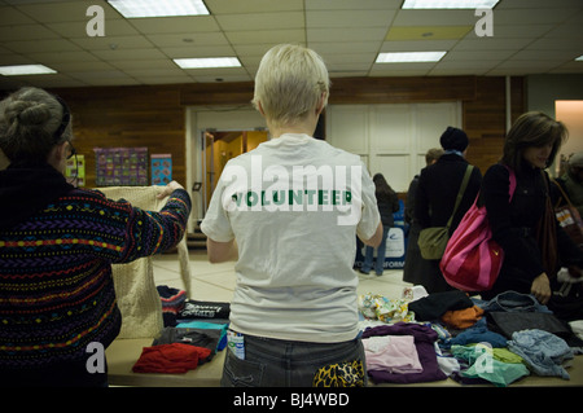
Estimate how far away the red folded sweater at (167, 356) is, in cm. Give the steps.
Edge pixels: (138, 358), (210, 358)
True size ≈ 26.1 cm
Size in the image = 210 - 138 = 72 px
Focal length ≈ 370 px
Distance = focal length * true size / size in the image = 370 * 26.1 / 72 = 134.1 cm
